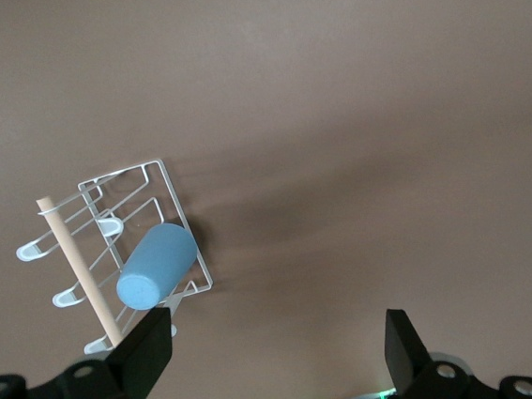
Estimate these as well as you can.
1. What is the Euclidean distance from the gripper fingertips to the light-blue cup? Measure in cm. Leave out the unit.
34.9
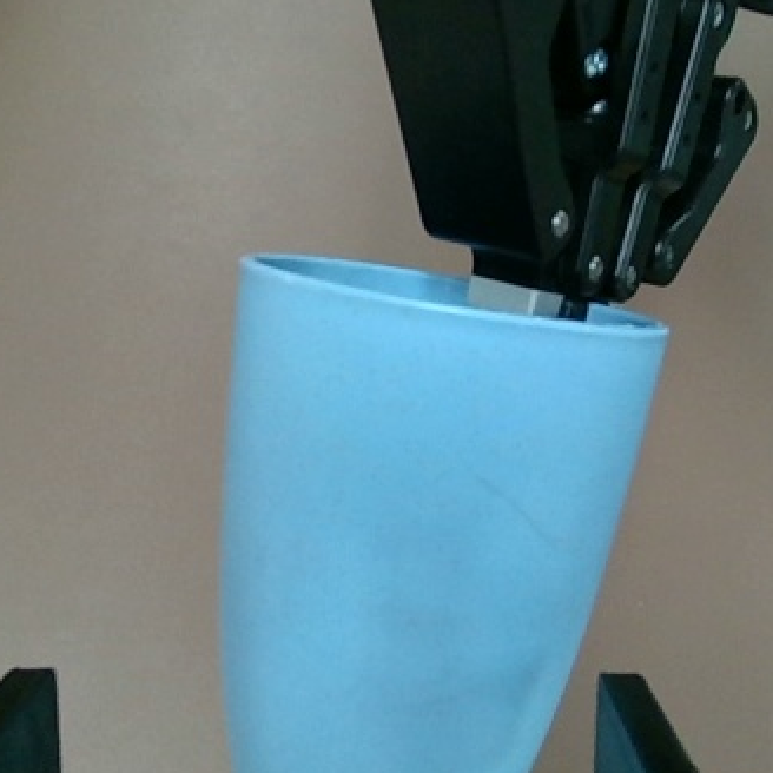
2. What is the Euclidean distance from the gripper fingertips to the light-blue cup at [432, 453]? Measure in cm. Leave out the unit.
4.7
